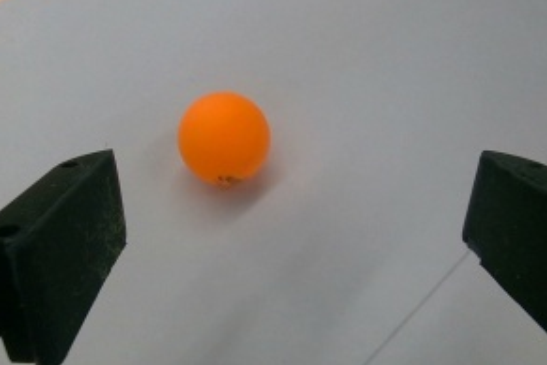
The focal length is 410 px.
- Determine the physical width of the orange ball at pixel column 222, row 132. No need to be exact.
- approximately 0.04 m
